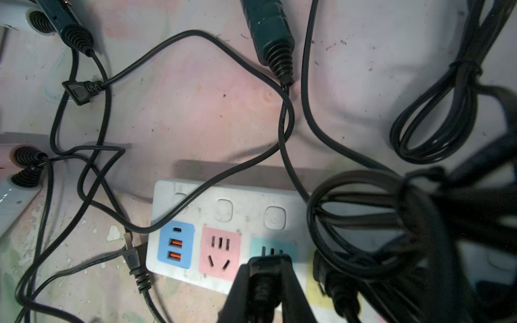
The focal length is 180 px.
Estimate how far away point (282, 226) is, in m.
0.130
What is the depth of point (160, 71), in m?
0.214
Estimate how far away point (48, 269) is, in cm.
24.1
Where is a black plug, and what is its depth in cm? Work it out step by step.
Position in the image: (85, 90)
Edge pixels: (69, 95), (100, 81)
Apparent size = sqrt((100 - 69)^2 + (95 - 81)^2) = 34 px
True size: about 4.2 cm
Distance from the camera = focal length * true size / apparent size = 180 * 4.2 / 34 = 22.2 cm
